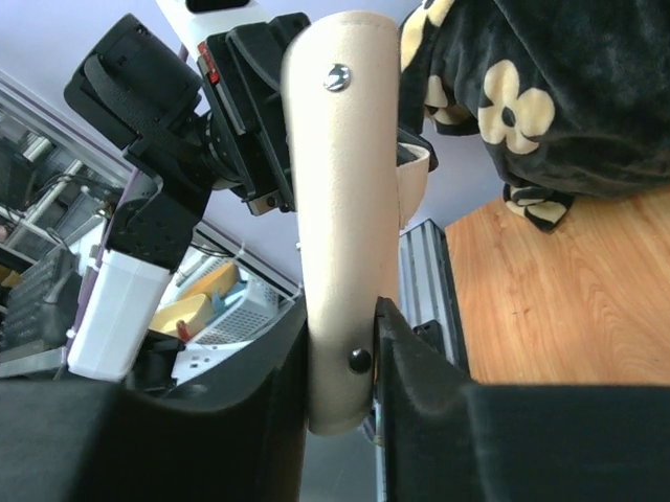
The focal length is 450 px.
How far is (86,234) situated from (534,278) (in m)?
0.605

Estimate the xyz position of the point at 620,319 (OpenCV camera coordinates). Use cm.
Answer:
(29.0, 7.0, 43.7)

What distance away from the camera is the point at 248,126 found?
238 millimetres

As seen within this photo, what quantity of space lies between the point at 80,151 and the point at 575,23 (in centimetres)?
65.4

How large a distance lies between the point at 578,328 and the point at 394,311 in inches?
16.70

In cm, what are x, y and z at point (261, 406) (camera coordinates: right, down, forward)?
(-1.2, 2.5, 7.2)

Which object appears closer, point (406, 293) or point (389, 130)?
point (389, 130)

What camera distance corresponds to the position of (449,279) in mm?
668

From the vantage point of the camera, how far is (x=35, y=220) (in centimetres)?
403.1

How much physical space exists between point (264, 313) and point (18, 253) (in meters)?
3.975

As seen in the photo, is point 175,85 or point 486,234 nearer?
point 175,85

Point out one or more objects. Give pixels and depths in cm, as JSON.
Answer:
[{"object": "card holder", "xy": [341, 189], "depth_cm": 11.1}, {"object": "small metal snap stud", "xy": [337, 74], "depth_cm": 10.2}]

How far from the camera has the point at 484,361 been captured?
20.78 inches

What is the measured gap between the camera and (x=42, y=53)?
23.88 inches

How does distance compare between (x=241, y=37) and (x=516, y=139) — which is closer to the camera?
(x=241, y=37)

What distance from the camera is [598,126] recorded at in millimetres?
387

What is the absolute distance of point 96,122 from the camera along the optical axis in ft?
0.991

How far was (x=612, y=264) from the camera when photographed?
47.7cm
